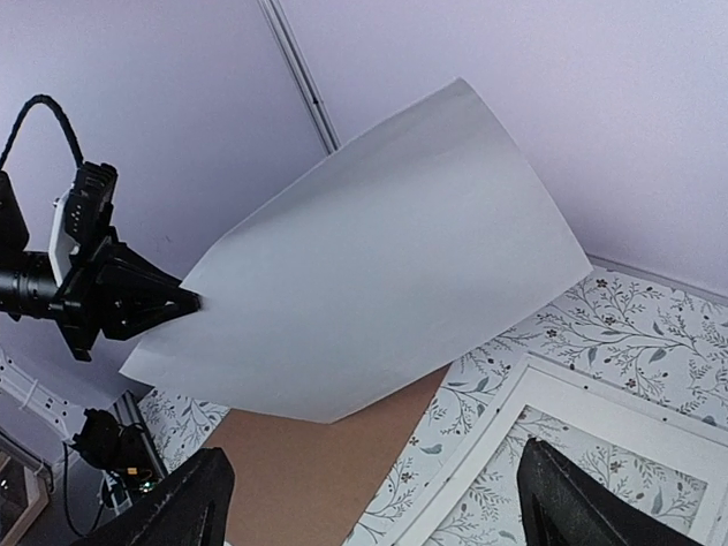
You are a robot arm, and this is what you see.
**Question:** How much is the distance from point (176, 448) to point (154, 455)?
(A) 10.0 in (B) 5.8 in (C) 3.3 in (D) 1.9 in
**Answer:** (D)

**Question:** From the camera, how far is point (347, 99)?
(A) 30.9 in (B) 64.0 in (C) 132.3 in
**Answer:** (A)

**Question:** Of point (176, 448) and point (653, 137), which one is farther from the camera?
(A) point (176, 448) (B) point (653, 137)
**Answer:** (A)

